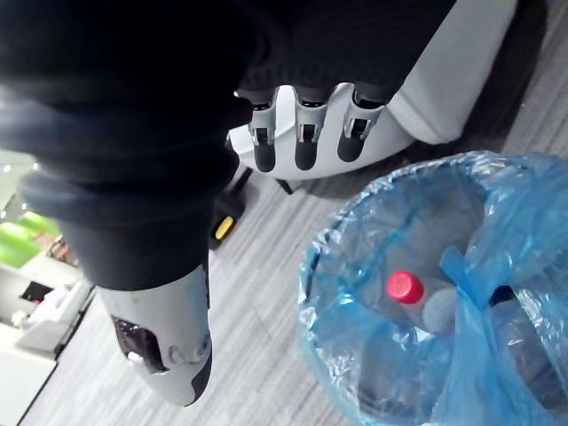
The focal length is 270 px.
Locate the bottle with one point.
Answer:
(433, 312)

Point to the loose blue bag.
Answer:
(496, 208)

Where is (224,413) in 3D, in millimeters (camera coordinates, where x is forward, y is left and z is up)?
(653, 128, -468)

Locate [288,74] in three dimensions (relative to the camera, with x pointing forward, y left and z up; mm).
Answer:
(65, -3, 36)

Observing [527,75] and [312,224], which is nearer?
[527,75]

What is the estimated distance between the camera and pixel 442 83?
1.211 feet

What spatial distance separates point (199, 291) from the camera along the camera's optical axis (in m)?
0.074

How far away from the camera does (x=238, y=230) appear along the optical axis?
51.85 inches

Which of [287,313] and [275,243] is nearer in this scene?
[287,313]

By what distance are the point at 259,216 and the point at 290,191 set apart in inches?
8.67

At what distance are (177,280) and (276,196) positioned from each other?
3.678ft

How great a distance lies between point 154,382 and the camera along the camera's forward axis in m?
0.091

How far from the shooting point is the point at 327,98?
0.383 ft

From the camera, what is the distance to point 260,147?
177 millimetres

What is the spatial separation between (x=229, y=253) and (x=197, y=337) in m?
1.169

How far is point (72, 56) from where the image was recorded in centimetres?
3.6

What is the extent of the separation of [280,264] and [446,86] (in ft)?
1.993

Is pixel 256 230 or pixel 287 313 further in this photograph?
pixel 256 230

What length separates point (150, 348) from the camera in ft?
0.268
